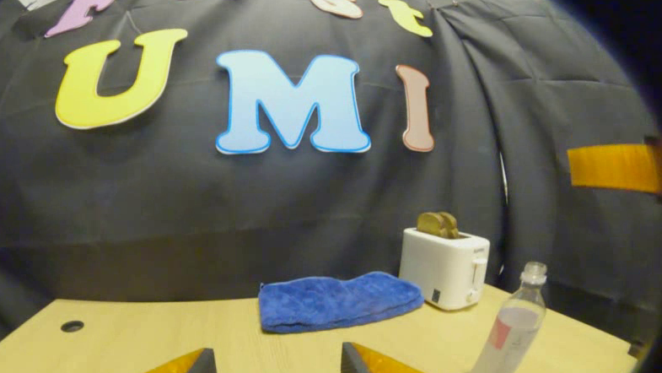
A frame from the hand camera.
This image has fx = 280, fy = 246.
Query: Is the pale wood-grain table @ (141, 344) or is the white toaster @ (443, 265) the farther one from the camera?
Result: the white toaster
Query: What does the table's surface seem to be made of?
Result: Wood or wood-effect laminate
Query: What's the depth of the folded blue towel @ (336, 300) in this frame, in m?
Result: 0.525 meters
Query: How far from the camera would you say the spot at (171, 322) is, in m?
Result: 0.411 meters
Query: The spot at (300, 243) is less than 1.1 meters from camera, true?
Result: yes
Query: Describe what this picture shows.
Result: A light wooden table holds a folded blue towel, a white toaster with bread in it and a clear bottle, in front of a black cloth backdrop with colourful letters on it.
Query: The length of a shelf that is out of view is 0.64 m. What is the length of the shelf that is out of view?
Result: The shelf is 0.64 m long.
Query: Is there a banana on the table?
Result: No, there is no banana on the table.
